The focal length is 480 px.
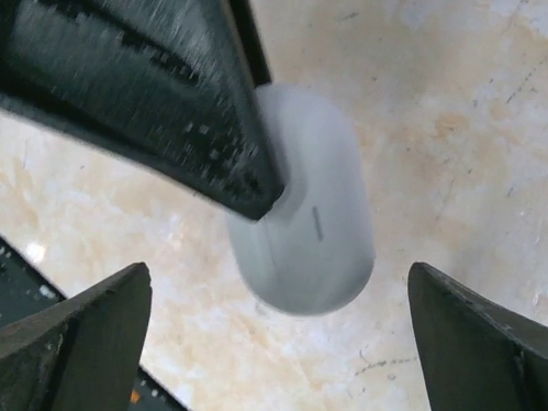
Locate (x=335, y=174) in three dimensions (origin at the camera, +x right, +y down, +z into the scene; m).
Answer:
(0.015, -0.008, 0.118)

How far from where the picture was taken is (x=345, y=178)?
120 mm

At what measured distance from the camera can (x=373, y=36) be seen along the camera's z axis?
0.746ft

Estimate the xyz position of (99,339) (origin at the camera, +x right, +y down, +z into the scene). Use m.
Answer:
(-0.039, 0.030, 0.107)

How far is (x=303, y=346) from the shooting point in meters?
0.247

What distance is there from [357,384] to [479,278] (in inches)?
3.16

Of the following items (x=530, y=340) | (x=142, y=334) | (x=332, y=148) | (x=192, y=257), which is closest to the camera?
(x=530, y=340)

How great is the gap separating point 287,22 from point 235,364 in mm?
185

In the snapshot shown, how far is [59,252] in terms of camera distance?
0.310 metres

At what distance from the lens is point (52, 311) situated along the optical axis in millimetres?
104

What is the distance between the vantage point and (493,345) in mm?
86

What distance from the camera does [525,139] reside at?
203 mm

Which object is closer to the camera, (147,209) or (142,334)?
(142,334)

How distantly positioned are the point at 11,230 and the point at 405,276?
26.2 cm

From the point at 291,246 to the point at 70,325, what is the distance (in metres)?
0.054

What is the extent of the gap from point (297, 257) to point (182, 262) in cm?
16.3

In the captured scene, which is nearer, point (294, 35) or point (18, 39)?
point (18, 39)

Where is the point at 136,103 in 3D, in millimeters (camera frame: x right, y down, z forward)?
(-30, -22, 105)

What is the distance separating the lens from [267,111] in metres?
0.113

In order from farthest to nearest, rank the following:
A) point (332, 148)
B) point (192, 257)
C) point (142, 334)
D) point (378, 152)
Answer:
point (192, 257) → point (378, 152) → point (142, 334) → point (332, 148)

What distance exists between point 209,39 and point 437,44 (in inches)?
6.08

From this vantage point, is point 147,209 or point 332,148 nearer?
point 332,148

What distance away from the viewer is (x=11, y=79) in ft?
0.330
